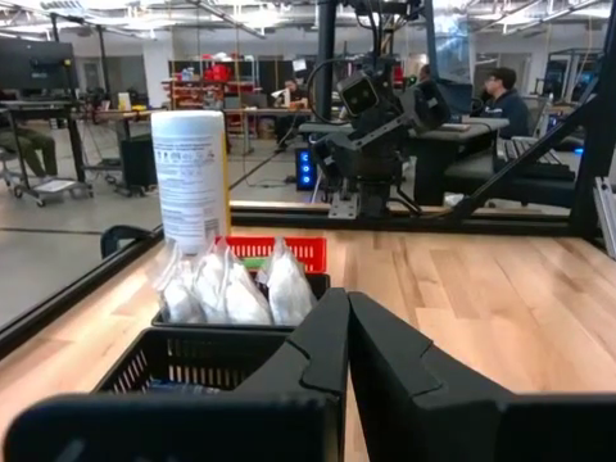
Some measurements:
Pixel (87,214) — depth? Give it in centimetres. A rough figure will do. Don't use digits. -> Three hundred centimetres.
Could you estimate how far pixel (589,131) is from the camera? Give it in centimetres. A rough figure will do. Don't use digits. -> Sixty-eight centimetres.
I'd like the distance from the camera to pixel (487,299). Give it in centimetres. A rough figure will do. Don't use digits. -> Forty-two centimetres.
Guess how far pixel (517,334) is from the lens. Give it in centimetres. A rough figure will do. Don't use digits. -> Thirty-seven centimetres.
Verify: pixel (49,134) has smaller depth from the camera than pixel (91,213). Return a boolean. -> False
Say the depth of pixel (485,253). Give it in centimetres. A rough figure will do. Don't use digits. -> Fifty-two centimetres.
